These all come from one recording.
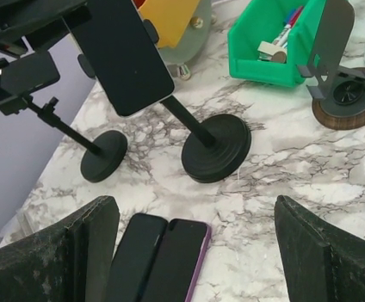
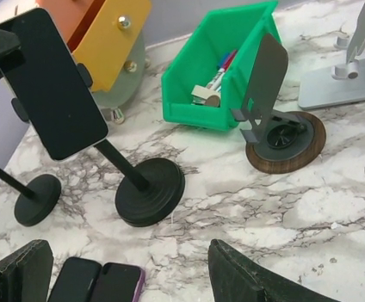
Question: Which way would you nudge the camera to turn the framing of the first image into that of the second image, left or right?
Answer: right

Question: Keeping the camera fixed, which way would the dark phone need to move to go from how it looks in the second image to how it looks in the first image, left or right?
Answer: right

